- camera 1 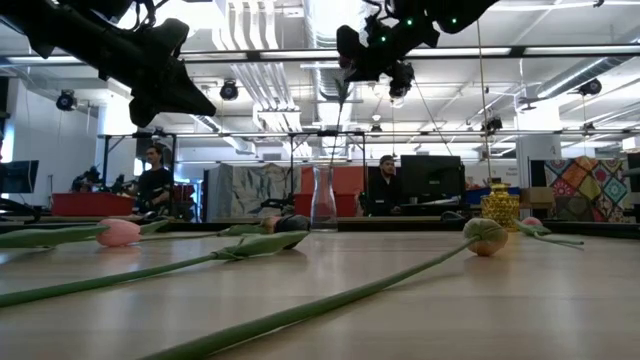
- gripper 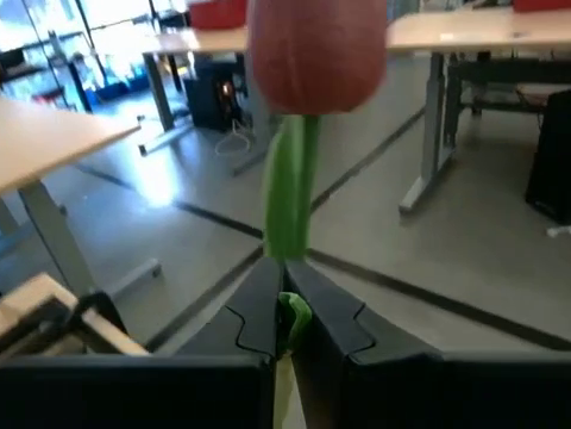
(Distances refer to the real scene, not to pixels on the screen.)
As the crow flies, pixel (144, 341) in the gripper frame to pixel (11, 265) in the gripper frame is 3.9 feet.
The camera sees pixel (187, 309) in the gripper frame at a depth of 5.7 feet.
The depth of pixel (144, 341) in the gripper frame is 5.2 feet.
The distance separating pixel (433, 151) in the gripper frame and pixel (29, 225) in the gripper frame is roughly 8.3 feet.
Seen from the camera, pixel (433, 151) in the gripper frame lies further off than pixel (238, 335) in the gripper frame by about 6.9 feet.
